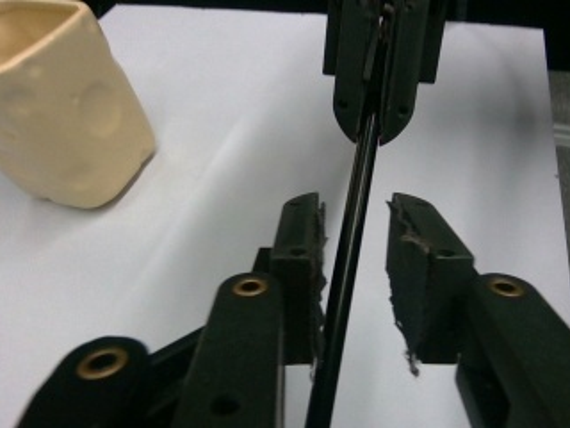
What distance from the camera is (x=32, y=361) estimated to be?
0.22 meters

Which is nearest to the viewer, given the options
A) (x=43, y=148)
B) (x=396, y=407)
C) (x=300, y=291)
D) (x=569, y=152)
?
(x=300, y=291)

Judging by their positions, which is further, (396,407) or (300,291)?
(396,407)

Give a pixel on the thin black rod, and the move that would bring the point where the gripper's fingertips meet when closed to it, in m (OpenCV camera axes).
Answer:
(346, 259), offset (-0.005, 0.003, -0.021)

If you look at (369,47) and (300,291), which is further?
(369,47)

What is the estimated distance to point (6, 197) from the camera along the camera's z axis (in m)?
0.31

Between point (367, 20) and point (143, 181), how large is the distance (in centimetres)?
23.6

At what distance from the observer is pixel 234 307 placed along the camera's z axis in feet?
0.23

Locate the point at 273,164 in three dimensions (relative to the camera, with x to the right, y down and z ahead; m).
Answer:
(-0.008, -0.037, 0.293)

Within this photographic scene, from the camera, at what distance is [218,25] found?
44.5 cm

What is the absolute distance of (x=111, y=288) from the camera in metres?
0.25

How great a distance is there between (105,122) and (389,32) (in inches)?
8.18

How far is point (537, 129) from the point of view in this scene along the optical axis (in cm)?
27.9

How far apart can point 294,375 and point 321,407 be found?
122 mm

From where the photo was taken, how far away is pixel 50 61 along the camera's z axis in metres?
0.22

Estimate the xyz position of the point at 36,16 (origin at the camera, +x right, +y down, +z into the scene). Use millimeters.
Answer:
(-160, -127, 264)

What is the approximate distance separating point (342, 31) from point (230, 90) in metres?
0.27

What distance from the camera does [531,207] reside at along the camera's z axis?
23.6 centimetres
